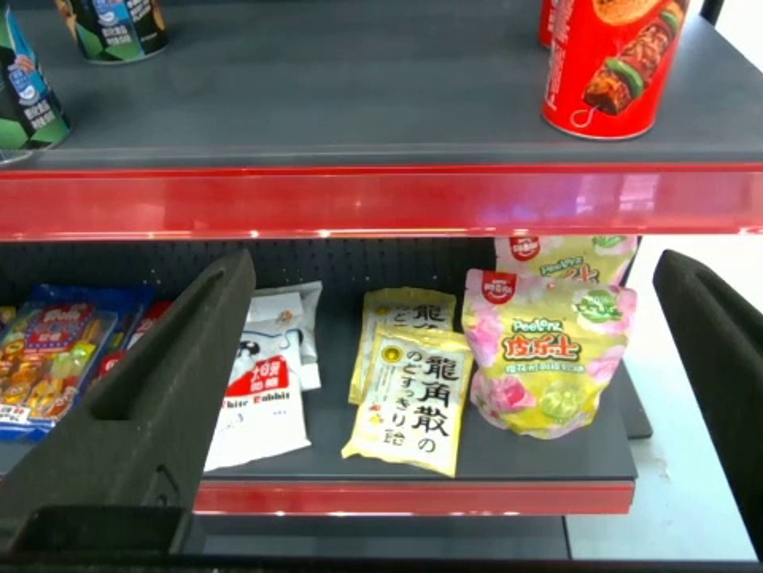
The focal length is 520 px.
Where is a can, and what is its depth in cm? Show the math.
Pixel: (615, 34)
Edges: (552, 57), (668, 73)
Apparent span = √((668 - 552)² + (73 - 57)²) = 117 px
Physical span ≈ 6.1 cm
Distance = focal length · physical span / apparent span = 520 · 6.1 / 117 = 27.1 cm
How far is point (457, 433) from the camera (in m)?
0.641
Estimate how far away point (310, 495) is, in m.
0.626
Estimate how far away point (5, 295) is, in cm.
81.9
